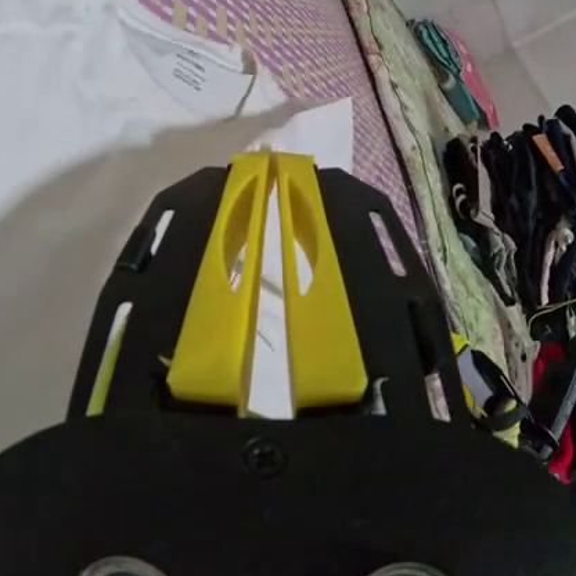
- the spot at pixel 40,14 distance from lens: 157 millimetres
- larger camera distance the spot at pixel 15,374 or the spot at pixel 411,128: the spot at pixel 411,128
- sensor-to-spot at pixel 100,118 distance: 187 millimetres
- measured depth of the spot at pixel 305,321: 79 millimetres
